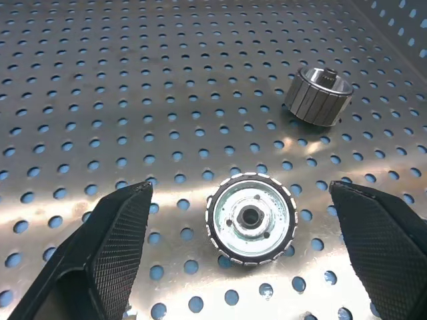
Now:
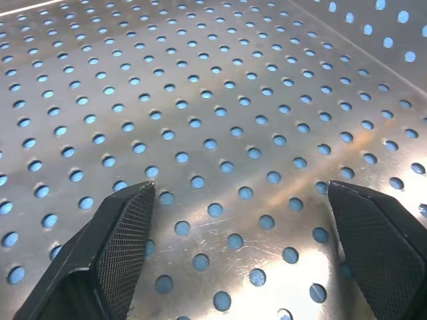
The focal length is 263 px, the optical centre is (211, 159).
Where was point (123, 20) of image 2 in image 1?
out of view
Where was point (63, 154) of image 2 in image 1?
[181, 56]
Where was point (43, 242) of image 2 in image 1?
[164, 91]
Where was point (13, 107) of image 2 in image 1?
[158, 25]
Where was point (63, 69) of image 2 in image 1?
[190, 12]
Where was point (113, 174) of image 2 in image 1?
[208, 72]
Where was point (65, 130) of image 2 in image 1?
[185, 45]
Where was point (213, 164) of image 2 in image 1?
[268, 84]
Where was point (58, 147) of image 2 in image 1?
[180, 51]
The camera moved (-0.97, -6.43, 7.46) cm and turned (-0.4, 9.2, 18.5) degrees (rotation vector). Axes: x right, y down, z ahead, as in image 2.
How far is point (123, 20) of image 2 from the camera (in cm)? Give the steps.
Match in image 1: out of view, so can't triangulate
Estimated depth: about 18.9 cm
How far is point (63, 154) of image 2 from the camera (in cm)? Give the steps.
Match in image 1: (181, 56)
Lens distortion: small
With the camera's turn undone = (181, 56) rotated by (0.4, -9.2, -18.5) degrees = (104, 72)
Disparity in y = 72 - 154 = -82 px
Pixels from centre = 72 - 159 = -87 px
Depth = (focal length * move down - pixels from centre * move ahead) / disparity = (263 * (-6.43) - (-87) * 7.46) / (-82) = (-1691.09 - (-649.02)) / (-82) = -1042.07 / (-82) = 12.7 cm
